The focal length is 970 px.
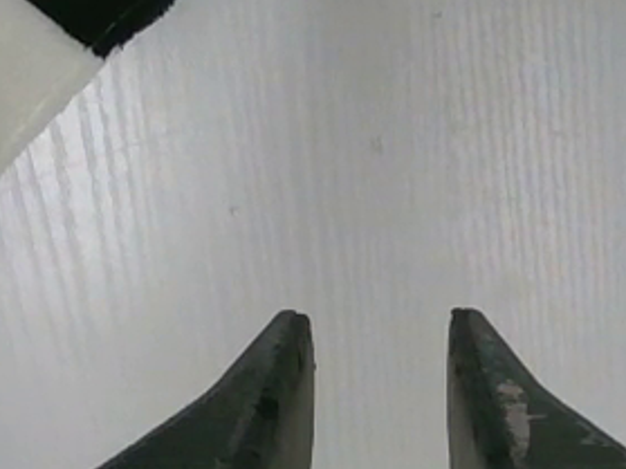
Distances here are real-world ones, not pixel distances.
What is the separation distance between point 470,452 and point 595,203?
0.19 meters

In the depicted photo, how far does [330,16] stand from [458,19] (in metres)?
0.04

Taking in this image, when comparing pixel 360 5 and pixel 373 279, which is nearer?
pixel 360 5

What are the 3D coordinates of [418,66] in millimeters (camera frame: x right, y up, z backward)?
(29, 46, -262)

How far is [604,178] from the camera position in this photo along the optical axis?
27.7 cm

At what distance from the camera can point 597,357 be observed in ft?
0.98

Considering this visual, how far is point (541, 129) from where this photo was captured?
10.65 inches

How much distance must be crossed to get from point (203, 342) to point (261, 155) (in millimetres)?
58

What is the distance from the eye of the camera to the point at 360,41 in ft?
0.85

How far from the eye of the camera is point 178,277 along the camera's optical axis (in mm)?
277

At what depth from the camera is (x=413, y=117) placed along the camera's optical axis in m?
0.27

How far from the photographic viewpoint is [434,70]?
26.2 centimetres

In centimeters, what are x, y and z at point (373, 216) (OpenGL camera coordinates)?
(1.8, 0.5, -27.6)

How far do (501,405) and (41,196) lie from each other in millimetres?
191

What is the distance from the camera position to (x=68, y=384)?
28.7 cm

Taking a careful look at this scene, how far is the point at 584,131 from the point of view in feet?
0.89

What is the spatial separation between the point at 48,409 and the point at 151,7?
123 millimetres

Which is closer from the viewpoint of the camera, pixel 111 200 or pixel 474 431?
pixel 474 431

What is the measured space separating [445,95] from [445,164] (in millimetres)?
20

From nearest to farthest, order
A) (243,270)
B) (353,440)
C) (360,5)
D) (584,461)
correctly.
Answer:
(584,461), (360,5), (243,270), (353,440)

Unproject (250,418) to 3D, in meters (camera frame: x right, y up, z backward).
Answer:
(-0.006, -0.019, -0.100)

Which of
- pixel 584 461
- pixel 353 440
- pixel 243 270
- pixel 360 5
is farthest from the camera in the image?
pixel 353 440
